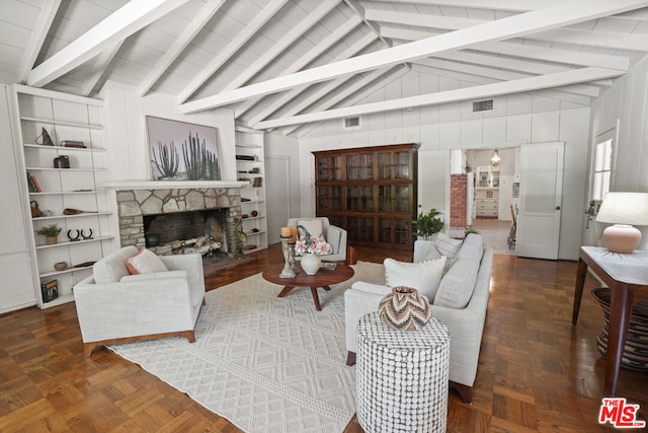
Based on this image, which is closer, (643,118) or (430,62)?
(643,118)

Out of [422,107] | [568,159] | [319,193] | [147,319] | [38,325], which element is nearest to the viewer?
[147,319]

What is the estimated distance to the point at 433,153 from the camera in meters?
6.11

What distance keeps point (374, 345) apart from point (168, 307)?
1921mm

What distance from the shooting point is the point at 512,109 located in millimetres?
5398

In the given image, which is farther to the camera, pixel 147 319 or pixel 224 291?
pixel 224 291

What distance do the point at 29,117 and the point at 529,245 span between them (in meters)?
7.51

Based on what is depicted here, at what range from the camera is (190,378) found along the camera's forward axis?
222cm

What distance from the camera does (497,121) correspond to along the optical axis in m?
5.53

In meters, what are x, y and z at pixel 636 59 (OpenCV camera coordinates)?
(3.24, -1.63, 3.17)

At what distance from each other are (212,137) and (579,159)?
6137mm

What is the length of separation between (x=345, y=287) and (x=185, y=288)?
2055 millimetres

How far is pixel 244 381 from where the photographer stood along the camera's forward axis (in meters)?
2.17

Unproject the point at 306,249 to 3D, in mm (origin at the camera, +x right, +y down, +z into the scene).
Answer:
(-197, 371, 3398)

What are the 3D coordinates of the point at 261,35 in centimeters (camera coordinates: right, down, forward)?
(-82, -236, 401)

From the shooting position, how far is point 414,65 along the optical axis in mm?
5910

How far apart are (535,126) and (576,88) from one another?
0.74m

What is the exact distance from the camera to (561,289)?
3.86 m

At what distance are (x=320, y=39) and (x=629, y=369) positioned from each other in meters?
4.88

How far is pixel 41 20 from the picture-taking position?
2.82 m

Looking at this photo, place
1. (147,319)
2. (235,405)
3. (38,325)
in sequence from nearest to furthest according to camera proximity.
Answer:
1. (235,405)
2. (147,319)
3. (38,325)

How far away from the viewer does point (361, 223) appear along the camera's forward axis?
678 cm
